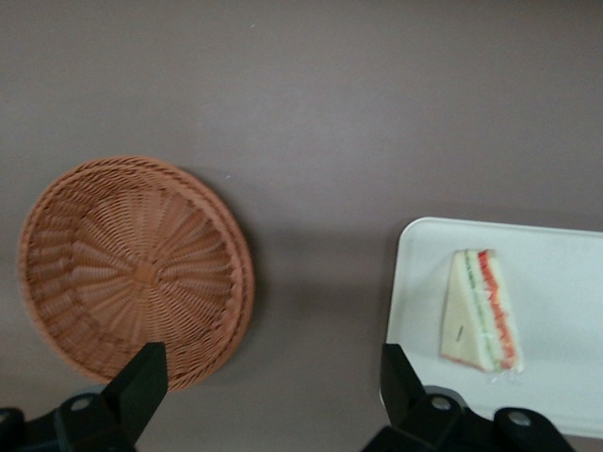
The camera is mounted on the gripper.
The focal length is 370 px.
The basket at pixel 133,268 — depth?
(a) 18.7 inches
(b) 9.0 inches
(a) 18.7 inches

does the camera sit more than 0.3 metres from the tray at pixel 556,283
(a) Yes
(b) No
(a) Yes

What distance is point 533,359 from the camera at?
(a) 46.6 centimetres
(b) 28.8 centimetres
(a) 46.6 centimetres

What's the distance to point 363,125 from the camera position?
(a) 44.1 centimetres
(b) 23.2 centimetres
(a) 44.1 centimetres

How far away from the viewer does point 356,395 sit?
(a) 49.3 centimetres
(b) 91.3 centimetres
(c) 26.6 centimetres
(a) 49.3 centimetres

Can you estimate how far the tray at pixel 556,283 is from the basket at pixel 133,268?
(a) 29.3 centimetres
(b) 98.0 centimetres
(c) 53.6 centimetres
(c) 53.6 centimetres

